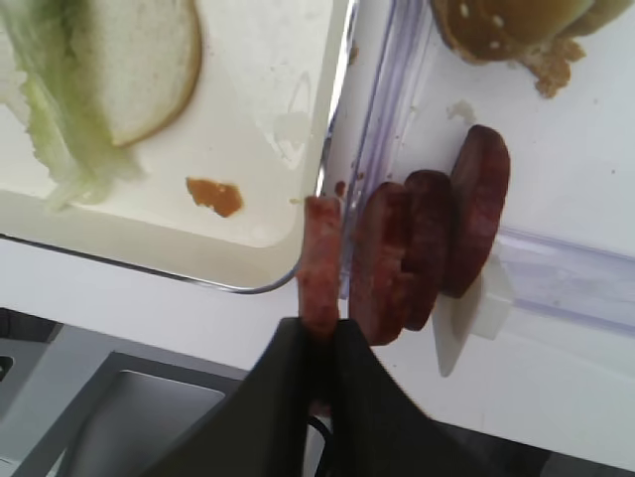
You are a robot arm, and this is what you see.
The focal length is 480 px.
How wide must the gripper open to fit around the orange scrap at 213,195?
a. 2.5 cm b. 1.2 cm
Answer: b. 1.2 cm
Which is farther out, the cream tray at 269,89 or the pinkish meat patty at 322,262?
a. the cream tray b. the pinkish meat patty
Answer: a. the cream tray
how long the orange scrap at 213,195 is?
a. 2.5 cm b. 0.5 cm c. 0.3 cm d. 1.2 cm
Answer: a. 2.5 cm
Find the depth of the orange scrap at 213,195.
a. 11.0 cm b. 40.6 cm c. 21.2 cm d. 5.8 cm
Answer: c. 21.2 cm
